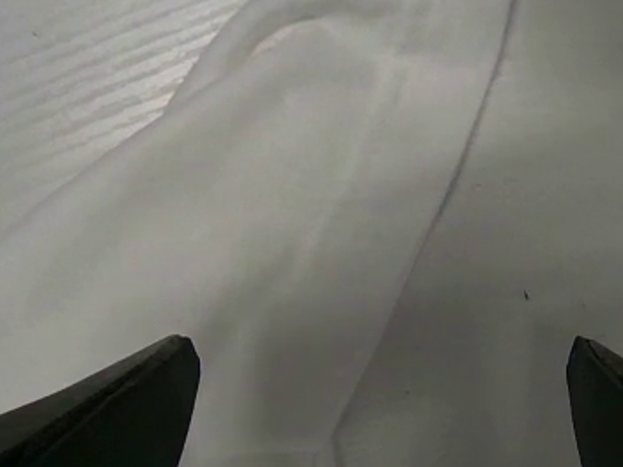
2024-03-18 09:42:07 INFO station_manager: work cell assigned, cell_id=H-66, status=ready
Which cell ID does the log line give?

H-66

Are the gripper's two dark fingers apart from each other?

Yes, there is a wide gap between the two dark fingers.

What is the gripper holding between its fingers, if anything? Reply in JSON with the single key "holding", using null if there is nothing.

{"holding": null}

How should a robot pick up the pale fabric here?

Pinch a fold or edge of the fabric gently and lift it slowly so that it doesn't slip or bunch up.

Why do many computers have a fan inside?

A fan moves warm air away from the parts so that they don't overheat.

Tell me: the surface at column 87, row 450 or the spot at column 376, row 181, which is nearer the camera?

the surface at column 87, row 450

